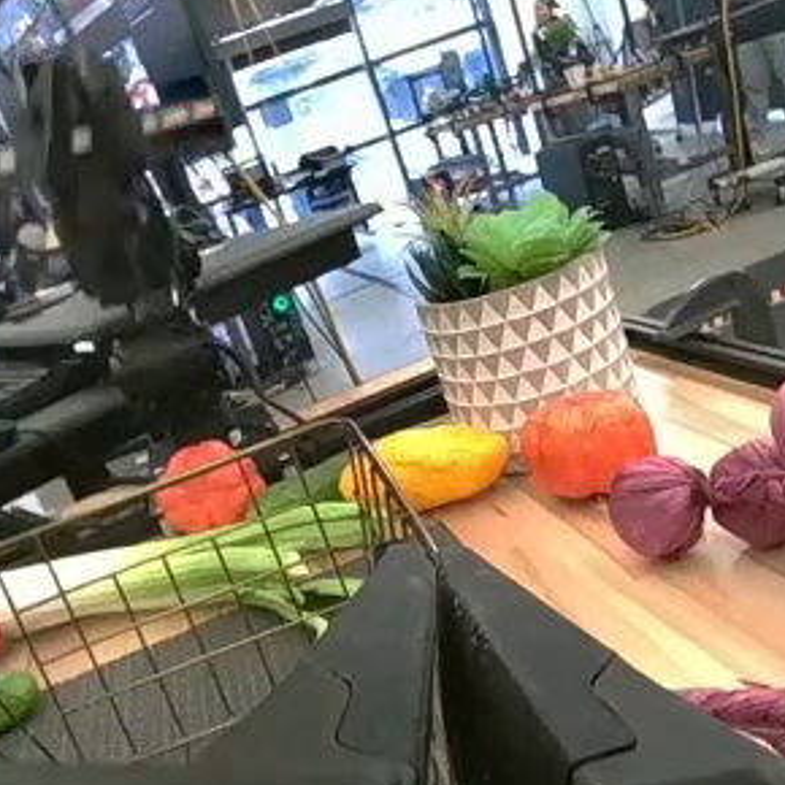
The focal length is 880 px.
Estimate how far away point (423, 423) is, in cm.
77.9
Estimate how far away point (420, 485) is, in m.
0.568
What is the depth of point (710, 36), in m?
3.081
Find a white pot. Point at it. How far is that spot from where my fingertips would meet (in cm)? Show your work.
Where the fingertips would meet: at (437, 577), depth ≈ 10.9 cm
White pot: at (529, 342), depth ≈ 55.6 cm
Forward = object depth − fingertip depth = 55.6 − 10.9 = 44.7 cm
Right of the fingertips ≈ 10.2 cm
Down from the fingertips ≈ -7.2 cm
Straight-line distance = √(forward² + right² + down²) = √(44.7² + 10.2² + (-7.2)²) = 46.4 cm
